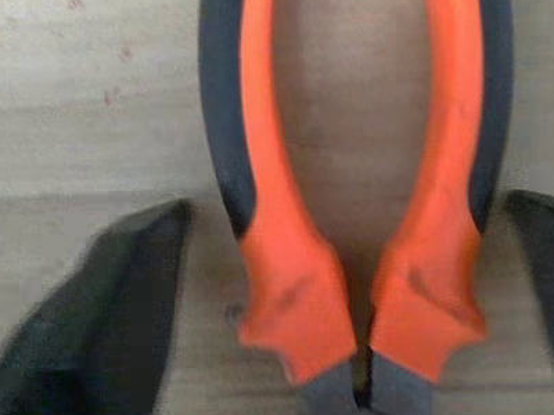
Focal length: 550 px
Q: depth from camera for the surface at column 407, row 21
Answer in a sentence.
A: Along the camera's viewing axis, the surface at column 407, row 21 is 96 mm out.
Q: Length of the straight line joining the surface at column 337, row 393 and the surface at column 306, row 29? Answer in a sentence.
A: A straight line from the surface at column 337, row 393 to the surface at column 306, row 29 would be 64 mm long.
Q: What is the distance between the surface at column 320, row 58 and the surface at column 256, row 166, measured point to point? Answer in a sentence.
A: A straight line from the surface at column 320, row 58 to the surface at column 256, row 166 would be 25 mm long.
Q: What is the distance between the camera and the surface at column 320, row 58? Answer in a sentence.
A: The camera depth at the surface at column 320, row 58 is 98 mm.
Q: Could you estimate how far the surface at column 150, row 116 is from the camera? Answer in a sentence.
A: The surface at column 150, row 116 lies at roughly 104 mm from the camera.
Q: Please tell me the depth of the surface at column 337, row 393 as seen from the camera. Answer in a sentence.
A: From the viewpoint of this photo, the surface at column 337, row 393 is 92 mm away.
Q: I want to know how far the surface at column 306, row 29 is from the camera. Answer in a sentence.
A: From the viewpoint of this photo, the surface at column 306, row 29 is 98 mm away.
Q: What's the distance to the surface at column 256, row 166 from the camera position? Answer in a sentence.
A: The surface at column 256, row 166 has a depth from the camera of 90 mm.
